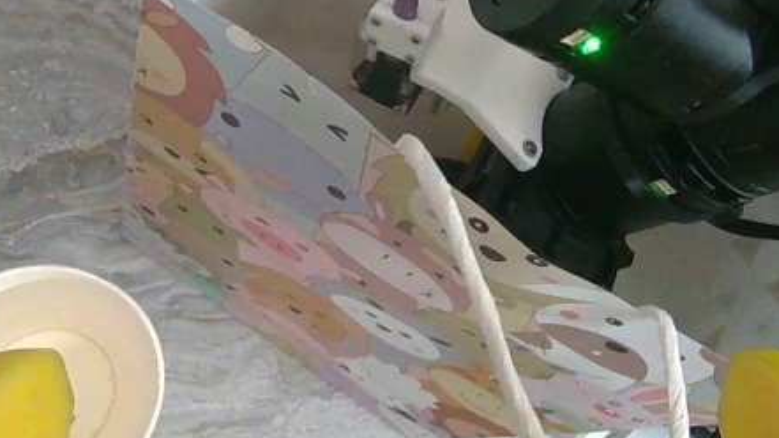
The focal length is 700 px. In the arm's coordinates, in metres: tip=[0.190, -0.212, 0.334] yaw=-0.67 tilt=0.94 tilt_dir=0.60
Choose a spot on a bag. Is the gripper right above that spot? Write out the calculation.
Bag: pixel (272, 188)
Going straight down, the gripper lands at: (171, 430)
Error right in the image ~ 0.006 m
Error up in the image ~ 0.068 m
Image right, in the arm's axes = (cos(yaw), sin(yaw)) = (cos(-0.67), sin(-0.67)) = (0.784, -0.621)
Image up, in the arm's axes = (-sin(yaw), cos(yaw)) = (0.621, 0.784)
Move = error right * image right + error up * image up = 0.006 * (0.784, -0.621) + 0.068 * (0.621, 0.784) = (0.047, 0.050) m
New position = tip + move = (0.190, -0.212) + (0.047, 0.050) = (0.237, -0.162) m
Distance to move = sqrt(0.047**2 + 0.050**2) = 0.069 m
Lined up (within 0.02 m)? 0.069 >= 0.02, so no
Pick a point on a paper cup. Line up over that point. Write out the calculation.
Paper cup: pixel (55, 308)
Going straight down, the gripper lands at: (171, 430)
Error right in the image ~ -0.061 m
Error up in the image ~ 0.048 m
Image right, in the arm's axes = (cos(yaw), sin(yaw)) = (cos(-0.67), sin(-0.67)) = (0.784, -0.621)
Image up, in the arm's axes = (-sin(yaw), cos(yaw)) = (0.621, 0.784)
Move = error right * image right + error up * image up = -0.061 * (0.784, -0.621) + 0.048 * (0.621, 0.784) = (-0.018, 0.076) m
New position = tip + move = (0.190, -0.212) + (-0.018, 0.076) = (0.172, -0.136) m
Distance to move = sqrt((-0.018)**2 + 0.076**2) = 0.078 m
Lined up already (within 0.02 m)? 0.078 >= 0.02, so no
